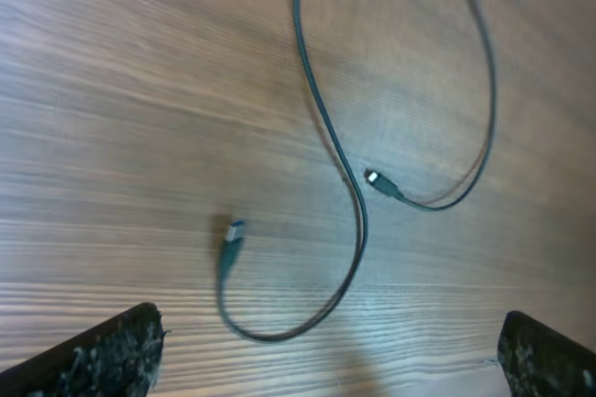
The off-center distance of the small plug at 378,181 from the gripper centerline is 0.035 meters right.
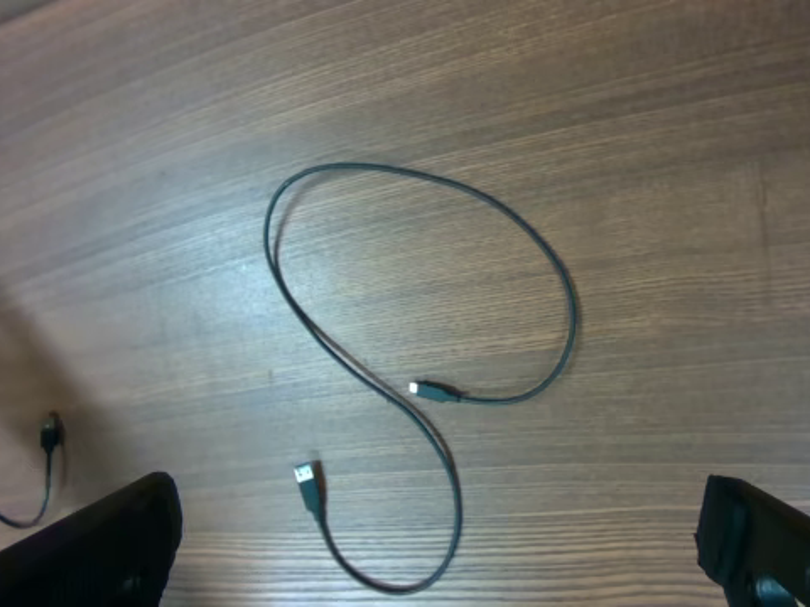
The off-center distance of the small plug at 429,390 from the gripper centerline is 0.016 meters left.
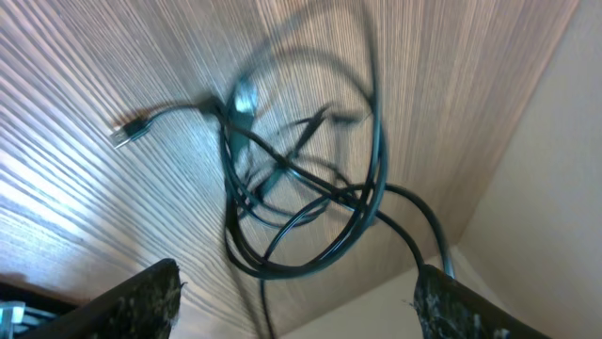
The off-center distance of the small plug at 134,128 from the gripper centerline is 0.141 meters left.
